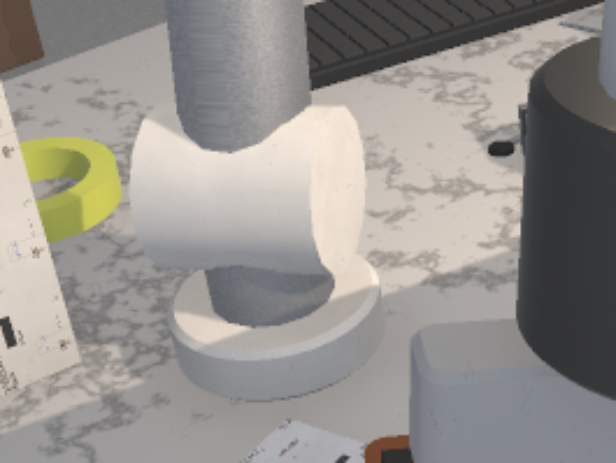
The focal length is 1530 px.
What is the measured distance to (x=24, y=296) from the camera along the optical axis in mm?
880

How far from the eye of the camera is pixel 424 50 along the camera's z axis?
120.8 cm

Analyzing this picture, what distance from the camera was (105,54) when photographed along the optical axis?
1.299 metres

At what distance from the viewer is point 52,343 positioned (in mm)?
901

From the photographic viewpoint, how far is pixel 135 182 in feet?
2.701
